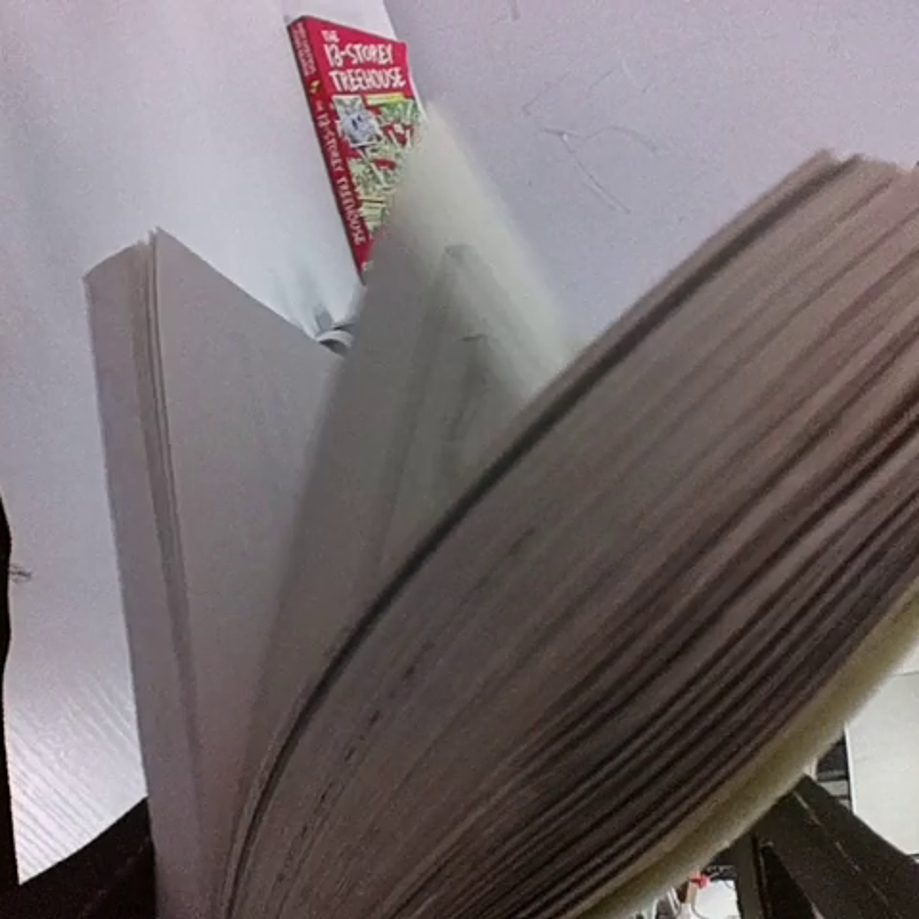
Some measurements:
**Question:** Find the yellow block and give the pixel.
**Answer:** not in frame

